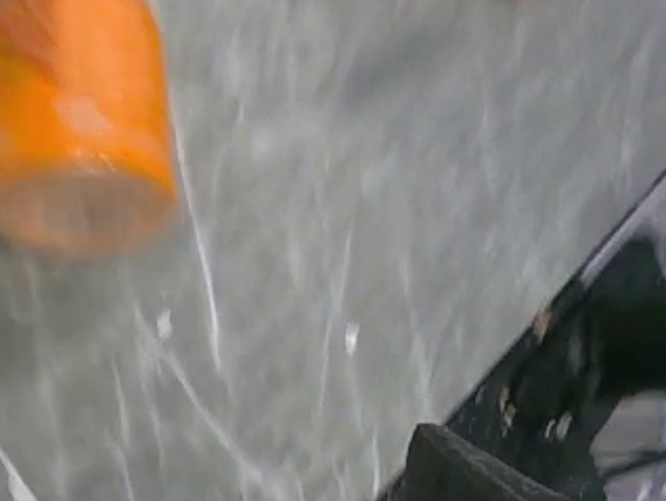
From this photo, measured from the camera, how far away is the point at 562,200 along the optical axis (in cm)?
54.8

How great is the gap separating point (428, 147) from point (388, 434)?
15.6cm

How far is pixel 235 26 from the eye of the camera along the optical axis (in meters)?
0.377

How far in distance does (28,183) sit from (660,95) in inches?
21.48

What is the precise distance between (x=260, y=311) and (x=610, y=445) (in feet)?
0.940

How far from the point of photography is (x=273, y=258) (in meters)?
0.372

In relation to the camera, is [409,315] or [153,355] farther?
[409,315]

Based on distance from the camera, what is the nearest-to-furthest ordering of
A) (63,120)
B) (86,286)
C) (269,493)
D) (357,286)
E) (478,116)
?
1. (63,120)
2. (86,286)
3. (269,493)
4. (357,286)
5. (478,116)

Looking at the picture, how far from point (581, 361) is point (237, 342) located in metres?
0.254

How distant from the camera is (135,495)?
0.999ft

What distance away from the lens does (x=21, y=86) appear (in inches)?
9.35

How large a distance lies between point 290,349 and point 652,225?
354mm

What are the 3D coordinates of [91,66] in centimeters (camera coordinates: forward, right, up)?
(24.3, -7.2, 5.5)

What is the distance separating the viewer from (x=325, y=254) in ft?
1.299

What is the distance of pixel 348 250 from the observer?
407 mm

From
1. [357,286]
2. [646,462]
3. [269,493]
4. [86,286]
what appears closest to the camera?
[86,286]

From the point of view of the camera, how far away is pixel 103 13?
0.827ft

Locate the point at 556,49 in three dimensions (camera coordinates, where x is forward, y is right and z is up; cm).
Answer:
(56.7, 13.9, 12.6)

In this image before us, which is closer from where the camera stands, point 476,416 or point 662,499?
point 476,416

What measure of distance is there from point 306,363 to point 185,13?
0.534 ft

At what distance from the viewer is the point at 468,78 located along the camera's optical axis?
49.5 cm

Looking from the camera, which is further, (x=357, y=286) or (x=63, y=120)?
(x=357, y=286)

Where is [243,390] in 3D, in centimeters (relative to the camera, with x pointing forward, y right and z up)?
(34.9, -3.8, -6.0)
